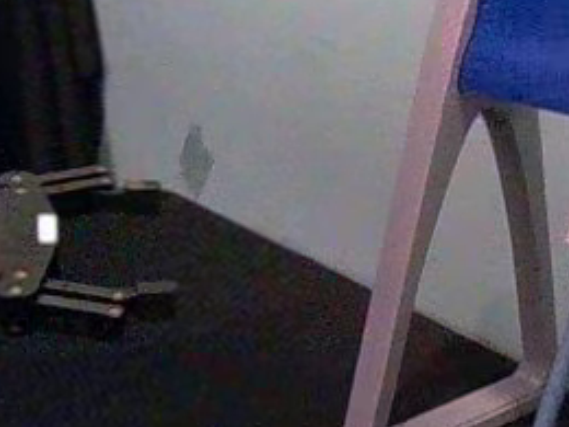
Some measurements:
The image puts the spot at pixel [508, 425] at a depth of 19.5 inches.
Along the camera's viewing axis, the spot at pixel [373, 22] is 25.4 inches out.
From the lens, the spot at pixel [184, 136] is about 36.7 inches away.
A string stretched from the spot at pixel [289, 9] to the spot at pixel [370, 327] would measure 14.4 inches.
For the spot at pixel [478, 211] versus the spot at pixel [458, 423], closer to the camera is the spot at pixel [458, 423].
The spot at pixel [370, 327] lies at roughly 17.3 inches from the camera.
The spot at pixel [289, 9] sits 28.7 inches from the camera.
